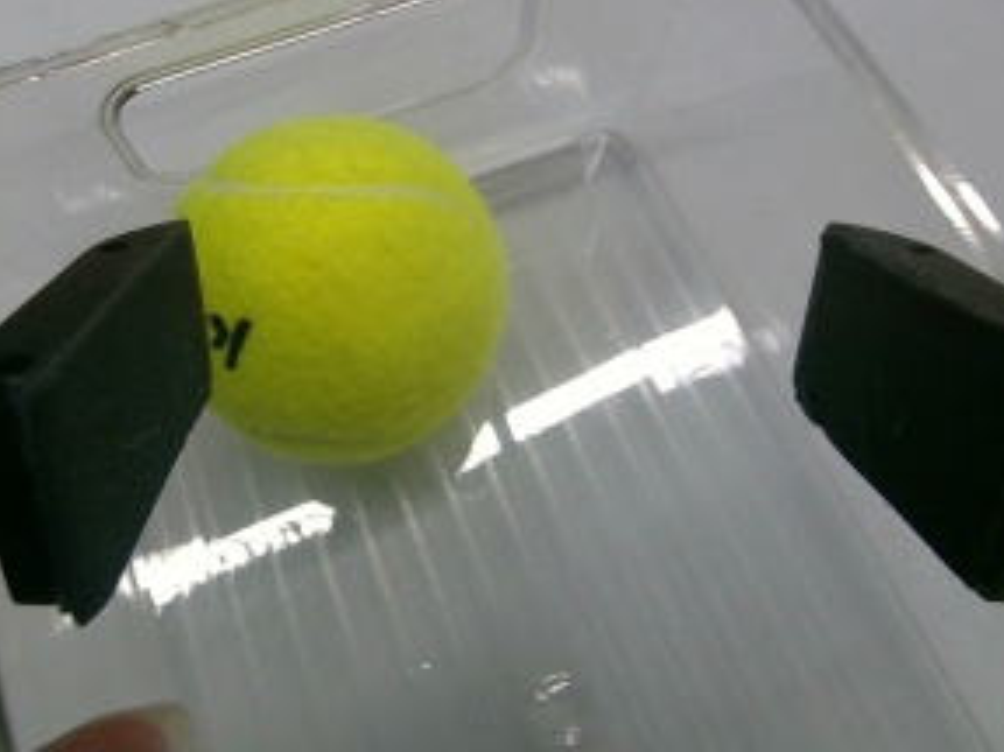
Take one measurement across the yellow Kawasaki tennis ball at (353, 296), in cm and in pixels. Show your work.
Real span ≈ 6.2 cm
Endpoints: (324, 116), (379, 457)
Span in the image = √((379 − 324)² + (457 − 116)²) = 345 px
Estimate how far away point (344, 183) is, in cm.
12.5
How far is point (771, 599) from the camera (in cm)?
16.3
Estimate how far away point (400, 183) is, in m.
0.128
